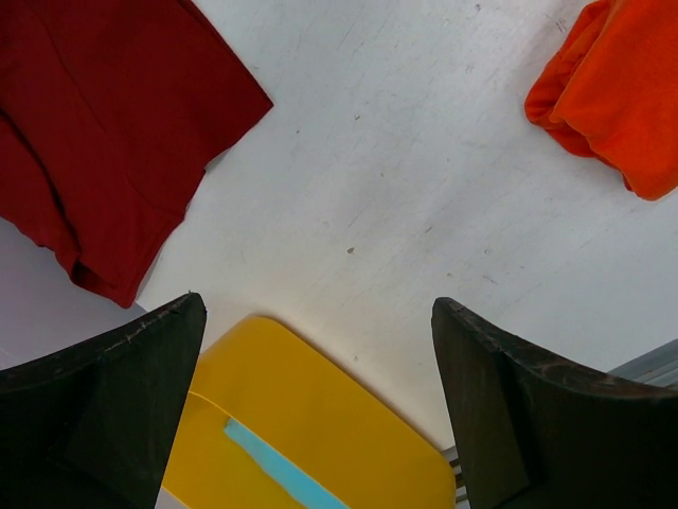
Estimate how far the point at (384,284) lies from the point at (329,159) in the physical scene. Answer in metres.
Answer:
Estimated: 0.112 m.
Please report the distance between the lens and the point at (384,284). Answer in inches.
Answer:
It's about 13.7 in away.
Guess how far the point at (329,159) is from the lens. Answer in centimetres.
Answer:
30.8 cm, roughly.
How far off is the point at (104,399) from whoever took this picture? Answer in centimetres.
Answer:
Roughly 8.8 cm from the viewpoint.
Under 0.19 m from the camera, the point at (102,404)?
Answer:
yes
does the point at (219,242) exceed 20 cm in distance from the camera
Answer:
yes
